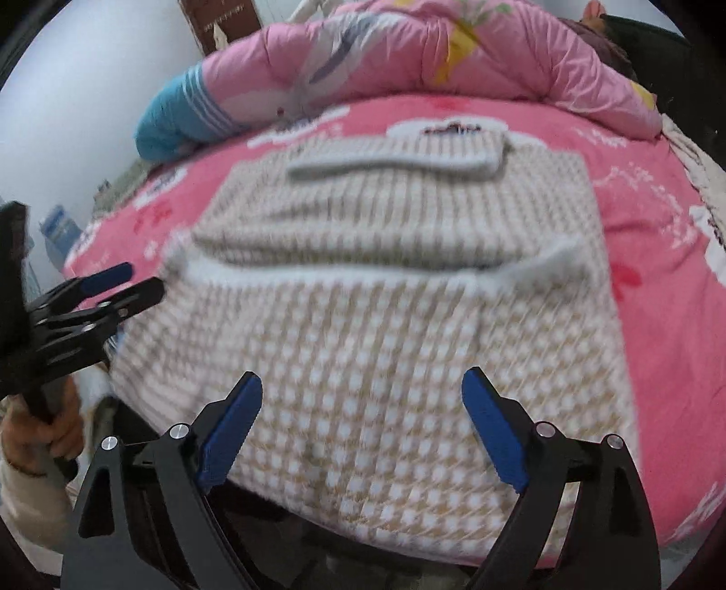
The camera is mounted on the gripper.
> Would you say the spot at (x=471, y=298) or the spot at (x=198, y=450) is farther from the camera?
It would be the spot at (x=471, y=298).
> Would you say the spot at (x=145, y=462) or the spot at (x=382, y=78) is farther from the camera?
It would be the spot at (x=382, y=78).
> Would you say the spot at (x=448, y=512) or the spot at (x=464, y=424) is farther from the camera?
It would be the spot at (x=464, y=424).
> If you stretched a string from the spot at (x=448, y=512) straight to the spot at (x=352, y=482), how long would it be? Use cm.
approx 5.1 cm
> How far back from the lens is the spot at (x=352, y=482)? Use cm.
Estimated at 12.1 cm.
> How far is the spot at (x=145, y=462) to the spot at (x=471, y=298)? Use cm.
Around 16.9 cm.
